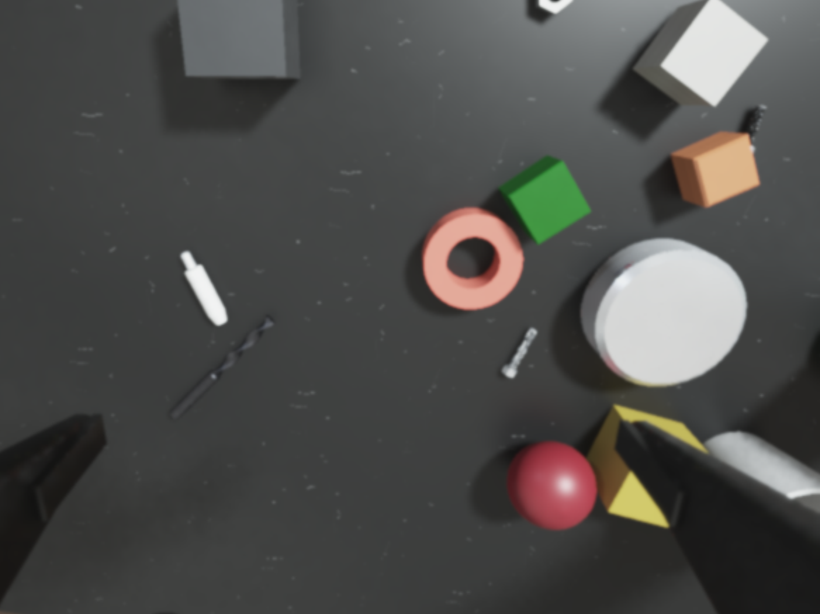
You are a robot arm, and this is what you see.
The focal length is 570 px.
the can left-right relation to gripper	Right.
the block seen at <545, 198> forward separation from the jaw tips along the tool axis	20.8 cm.
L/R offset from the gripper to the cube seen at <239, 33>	Left 5.8 cm.
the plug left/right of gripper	Left.
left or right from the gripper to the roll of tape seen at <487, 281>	Right.
